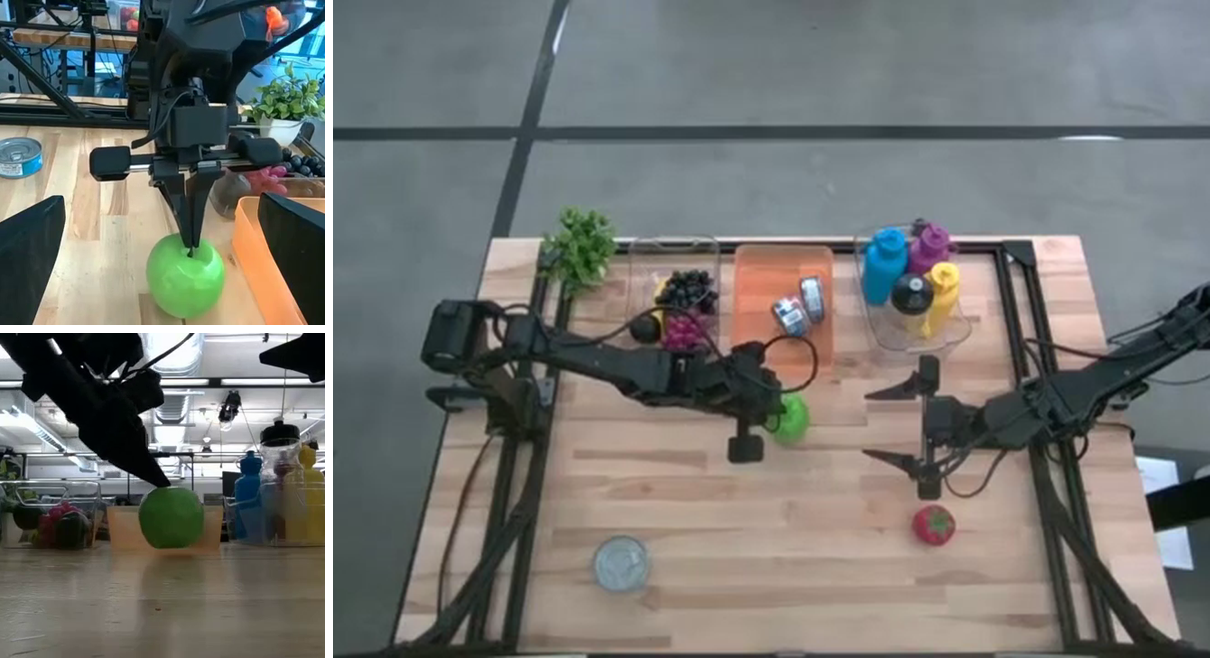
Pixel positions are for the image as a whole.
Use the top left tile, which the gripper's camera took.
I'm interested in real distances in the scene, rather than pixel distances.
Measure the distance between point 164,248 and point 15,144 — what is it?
34.5 centimetres

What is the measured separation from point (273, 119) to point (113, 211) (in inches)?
15.70

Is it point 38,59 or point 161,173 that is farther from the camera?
point 38,59

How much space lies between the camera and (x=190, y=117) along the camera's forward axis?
239 millimetres

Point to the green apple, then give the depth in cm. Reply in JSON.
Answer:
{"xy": [185, 274], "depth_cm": 28.7}

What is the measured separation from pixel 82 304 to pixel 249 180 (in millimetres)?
291

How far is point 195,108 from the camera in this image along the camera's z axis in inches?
9.40

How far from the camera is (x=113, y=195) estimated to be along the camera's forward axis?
47.0 centimetres

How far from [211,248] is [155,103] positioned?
16.1 cm

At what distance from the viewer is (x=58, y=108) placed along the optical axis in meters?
0.67

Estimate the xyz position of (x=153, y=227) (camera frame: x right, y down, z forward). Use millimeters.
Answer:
(-14, 94, 422)

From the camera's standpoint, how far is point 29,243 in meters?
0.08

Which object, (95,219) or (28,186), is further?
(28,186)

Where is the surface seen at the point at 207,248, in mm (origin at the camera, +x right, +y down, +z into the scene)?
(47, 89, 312)

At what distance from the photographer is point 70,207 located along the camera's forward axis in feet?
1.42

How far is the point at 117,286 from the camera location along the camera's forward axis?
33.4 centimetres

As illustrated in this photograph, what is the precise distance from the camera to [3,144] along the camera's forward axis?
492 millimetres

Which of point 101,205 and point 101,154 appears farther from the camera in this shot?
point 101,205
